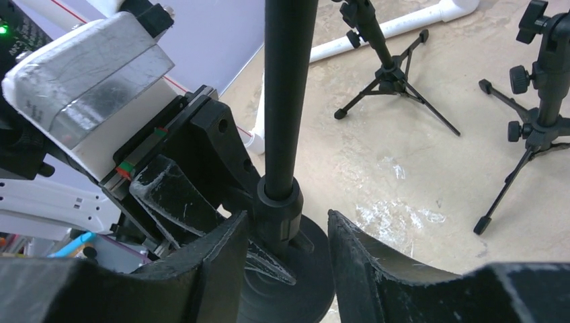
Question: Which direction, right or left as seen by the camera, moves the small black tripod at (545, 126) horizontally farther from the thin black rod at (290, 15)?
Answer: Right.

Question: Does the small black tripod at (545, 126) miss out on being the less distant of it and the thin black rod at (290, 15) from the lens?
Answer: Yes.

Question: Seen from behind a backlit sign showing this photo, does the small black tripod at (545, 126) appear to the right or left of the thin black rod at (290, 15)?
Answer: Left.

